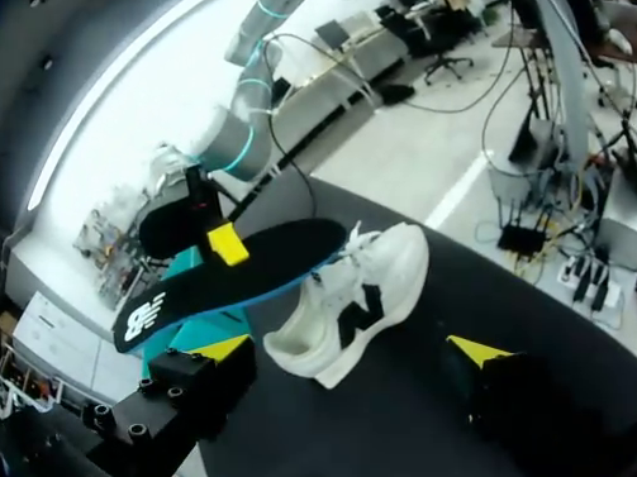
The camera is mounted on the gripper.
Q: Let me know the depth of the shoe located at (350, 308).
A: 0.33 m
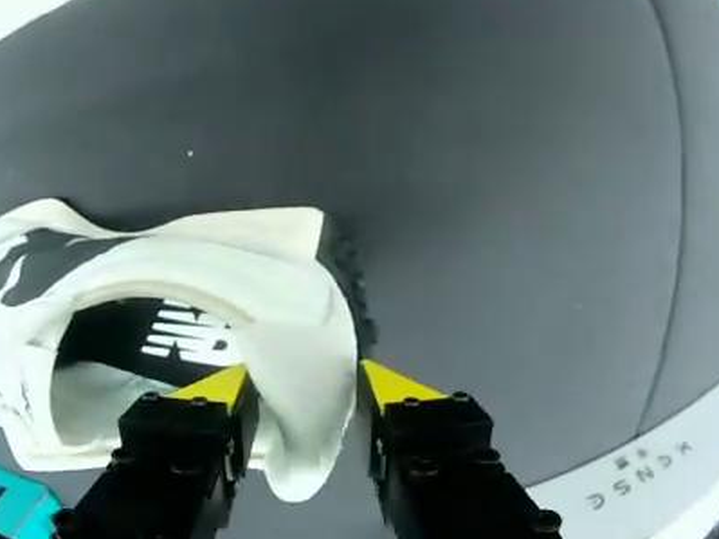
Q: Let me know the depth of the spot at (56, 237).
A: 0.13 m
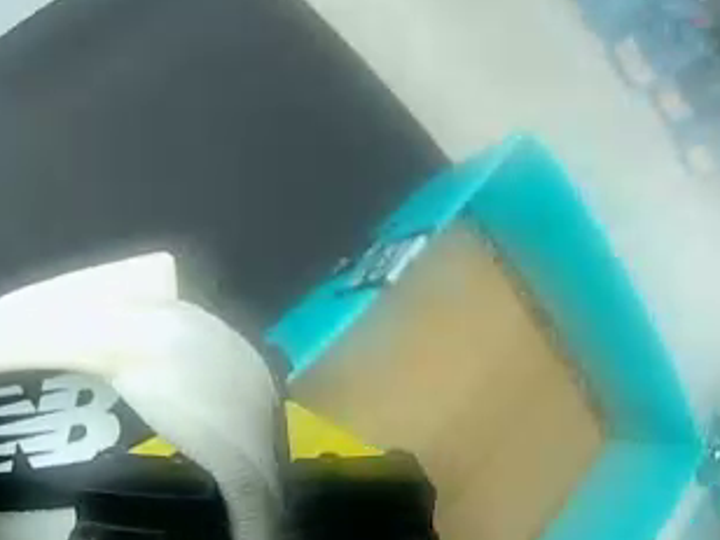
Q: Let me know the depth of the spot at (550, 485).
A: 0.50 m
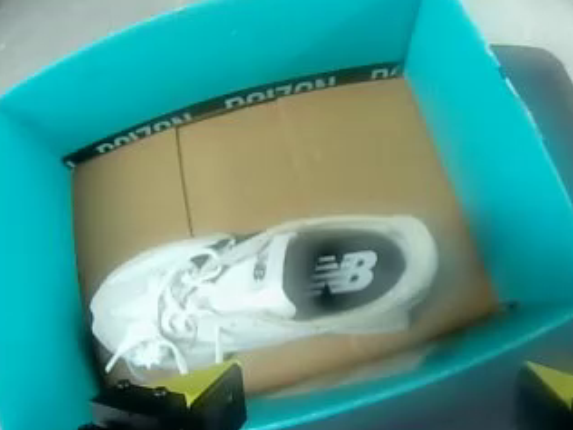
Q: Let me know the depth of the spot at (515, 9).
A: 1.38 m
